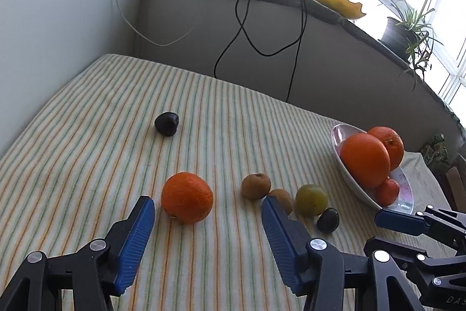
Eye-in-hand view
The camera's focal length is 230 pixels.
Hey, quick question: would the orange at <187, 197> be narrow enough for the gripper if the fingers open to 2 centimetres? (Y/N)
N
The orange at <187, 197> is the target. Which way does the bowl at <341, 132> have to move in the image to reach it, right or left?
left
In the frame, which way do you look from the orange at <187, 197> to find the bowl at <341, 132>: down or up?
up
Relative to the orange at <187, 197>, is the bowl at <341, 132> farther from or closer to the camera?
farther
